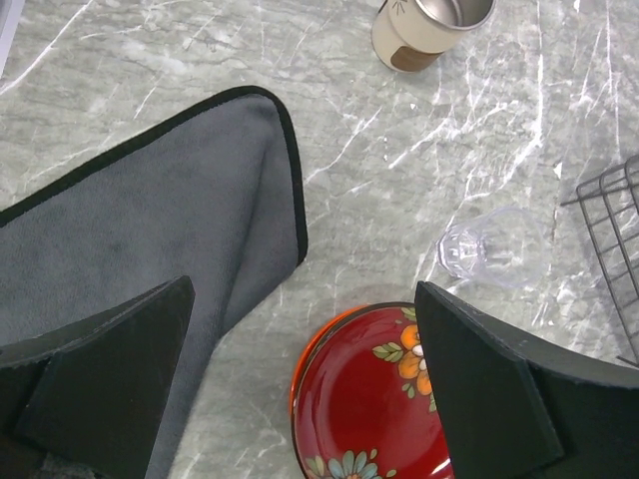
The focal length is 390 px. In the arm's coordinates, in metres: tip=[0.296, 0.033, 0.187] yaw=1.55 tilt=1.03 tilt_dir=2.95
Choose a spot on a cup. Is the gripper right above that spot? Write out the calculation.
Cup: at (497, 248)
Spot straight below the gripper: (254, 289)
Error right in the image: about 0.240 m
Error up in the image: about 0.042 m
Image right, in the arm's axes = (cos(yaw), sin(yaw)) = (cos(1.55), sin(1.55)) = (0.021, 1.000)
Image up, in the arm's axes = (-sin(yaw), cos(yaw)) = (-1.000, 0.021)
Move = error right * image right + error up * image up = 0.240 * (0.021, 1.000) + 0.042 * (-1.000, 0.021) = (-0.037, 0.241) m
Target = tip + move = (0.296, 0.033) + (-0.037, 0.241) = (0.259, 0.274) m
Distance to move = sqrt((-0.037)^2 + 0.241^2) = 0.244 m
Lined up (within 0.02 m)? 0.244 >= 0.02, so no
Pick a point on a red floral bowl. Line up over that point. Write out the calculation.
Red floral bowl: at (364, 419)
Spot straight below the gripper: (254, 289)
Error right in the image: about 0.086 m
Error up in the image: about -0.098 m
Image right, in the arm's axes = (cos(yaw), sin(yaw)) = (cos(1.55), sin(1.55)) = (0.021, 1.000)
Image up, in the arm's axes = (-sin(yaw), cos(yaw)) = (-1.000, 0.021)
Move = error right * image right + error up * image up = 0.086 * (0.021, 1.000) + (-0.098) * (-1.000, 0.021) = (0.100, 0.084) m
Target = tip + move = (0.296, 0.033) + (0.100, 0.084) = (0.396, 0.117) m
Distance to move = sqrt(0.100^2 + 0.084^2) = 0.131 m
Lined up to begin with (within 0.02 m)? 0.131 >= 0.02, so no
